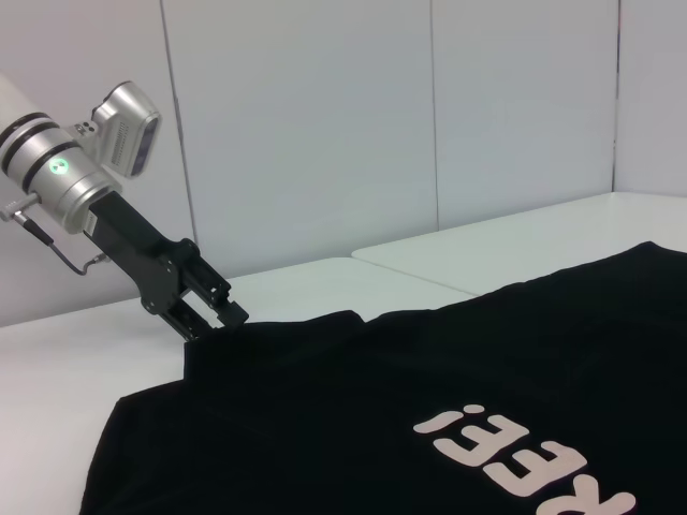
Query: Pixel (413, 497) or pixel (586, 382), farther from camera?
Result: For pixel (413, 497) versus pixel (586, 382), the deeper object is pixel (586, 382).
Query: Please tell me the depth of pixel (588, 174) as seen from the camera.
Result: From where the picture was taken, pixel (588, 174) is about 115.8cm away.
Query: Pixel (667, 296) — depth?
Result: From where the picture was taken, pixel (667, 296) is about 63.5cm away.
Query: What's the distance from my viewpoint to pixel (92, 193)?
Result: The distance between the lens and pixel (92, 193) is 54.7cm.
Query: What's nearer the camera in this picture, pixel (610, 192) or pixel (219, 19)?
Result: When pixel (610, 192) and pixel (219, 19) are compared by distance to the camera, the closer is pixel (219, 19).
Query: dist pixel (588, 174) to pixel (219, 19)?
Result: The real-world distance between pixel (588, 174) and pixel (219, 19) is approximately 70.3cm.
